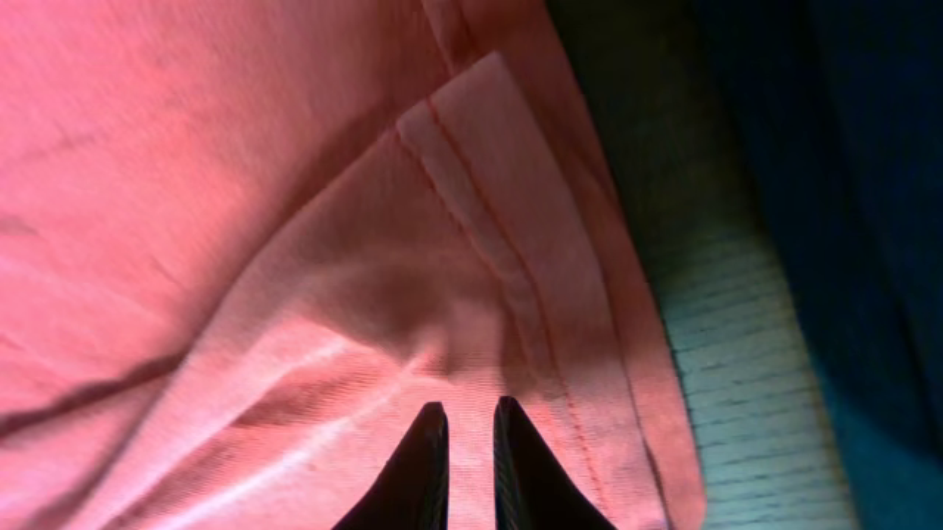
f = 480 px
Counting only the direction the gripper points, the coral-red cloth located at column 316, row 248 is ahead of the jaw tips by 0.02 m.
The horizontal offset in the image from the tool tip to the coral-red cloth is 0.03 m left.
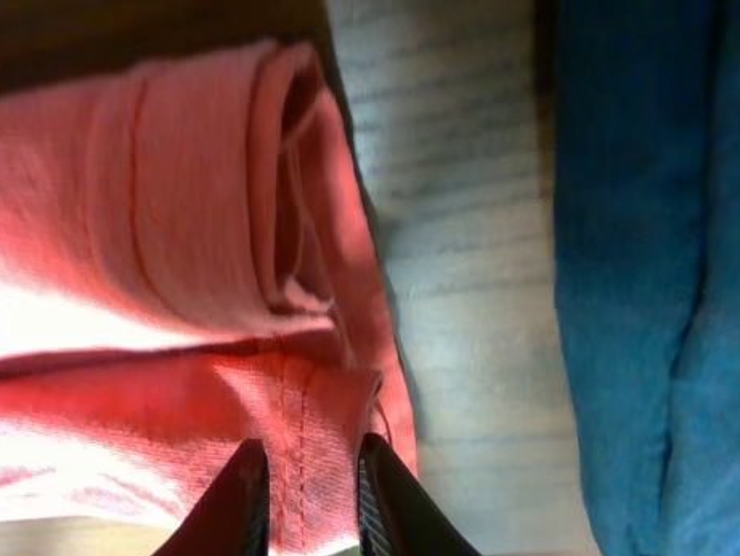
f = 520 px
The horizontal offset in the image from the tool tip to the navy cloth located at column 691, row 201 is 0.05 m right.
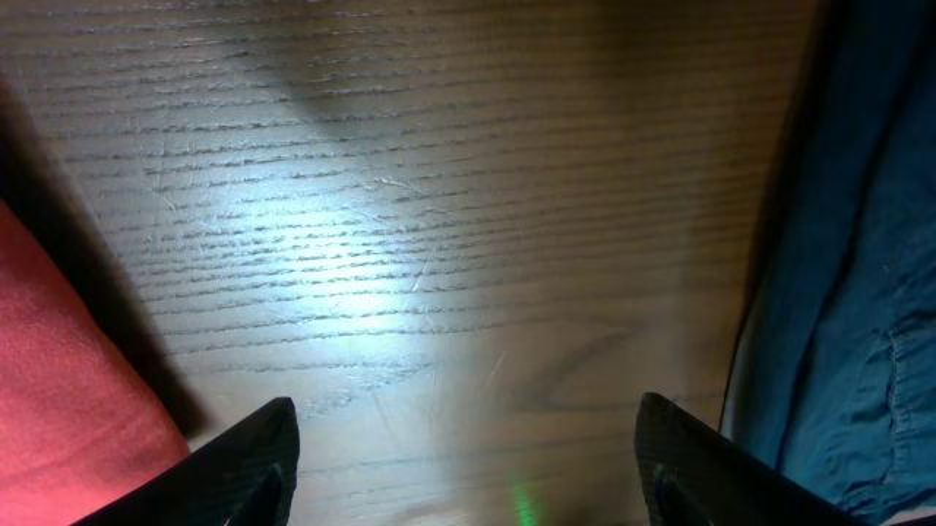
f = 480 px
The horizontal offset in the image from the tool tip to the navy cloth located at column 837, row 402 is 0.16 m right.
